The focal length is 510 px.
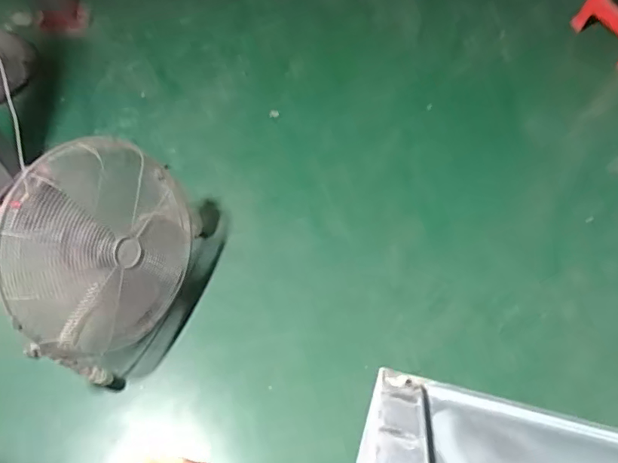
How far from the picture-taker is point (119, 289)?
126.2 centimetres

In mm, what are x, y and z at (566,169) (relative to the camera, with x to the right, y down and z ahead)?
(907, -220, 1788)

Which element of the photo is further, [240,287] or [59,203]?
[240,287]

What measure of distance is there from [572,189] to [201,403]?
4.539ft

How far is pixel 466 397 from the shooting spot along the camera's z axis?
60.3 centimetres

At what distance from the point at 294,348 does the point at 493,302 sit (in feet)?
1.980

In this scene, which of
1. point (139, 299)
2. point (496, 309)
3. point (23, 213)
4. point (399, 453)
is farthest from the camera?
point (496, 309)

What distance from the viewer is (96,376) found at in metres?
1.275

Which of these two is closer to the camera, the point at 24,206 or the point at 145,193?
the point at 24,206

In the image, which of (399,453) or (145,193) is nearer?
(399,453)

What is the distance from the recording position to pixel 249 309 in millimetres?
1567

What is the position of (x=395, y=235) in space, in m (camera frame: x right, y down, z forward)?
(0.278, 0.012, 1.636)

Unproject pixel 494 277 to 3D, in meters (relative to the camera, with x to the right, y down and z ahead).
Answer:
(0.558, 0.138, 1.519)

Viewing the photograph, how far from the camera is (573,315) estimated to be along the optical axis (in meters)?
1.438

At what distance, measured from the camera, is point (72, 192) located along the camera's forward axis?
137.2 cm

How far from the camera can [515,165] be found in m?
1.786

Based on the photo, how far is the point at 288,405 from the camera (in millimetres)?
1392

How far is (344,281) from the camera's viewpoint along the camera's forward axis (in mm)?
1620

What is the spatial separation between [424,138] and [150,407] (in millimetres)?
1185

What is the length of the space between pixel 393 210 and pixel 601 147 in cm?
84.4

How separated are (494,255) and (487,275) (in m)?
0.074

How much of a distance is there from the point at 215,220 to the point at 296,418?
2.271 feet

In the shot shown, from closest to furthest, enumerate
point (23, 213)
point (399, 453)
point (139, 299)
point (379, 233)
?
point (399, 453) < point (23, 213) < point (139, 299) < point (379, 233)
